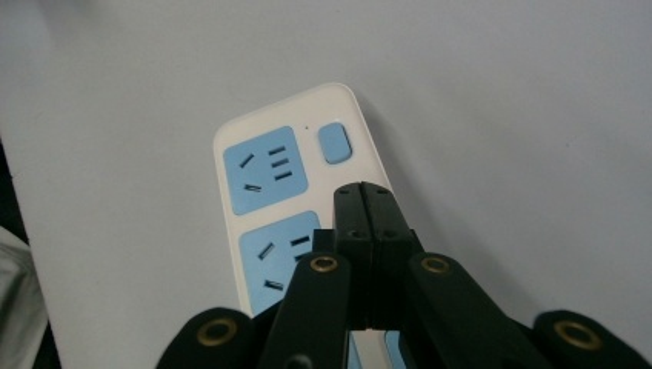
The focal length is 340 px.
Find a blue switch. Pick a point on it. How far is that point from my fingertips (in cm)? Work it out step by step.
Where the fingertips would meet: pixel (351, 203), depth ≈ 11.2 cm
Blue switch: pixel (335, 142), depth ≈ 14.1 cm
Forward = object depth - fingertip depth = 14.1 - 11.2 = 2.9 cm
Right of the fingertips ≈ -0.4 cm
Down from the fingertips ≈ -2.4 cm
Distance = √(forward² + right² + down²) = √(2.9² + (-0.4)² + (-2.4)²) = 3.8 cm
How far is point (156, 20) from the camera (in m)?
0.24
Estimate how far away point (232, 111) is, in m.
0.20
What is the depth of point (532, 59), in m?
0.17
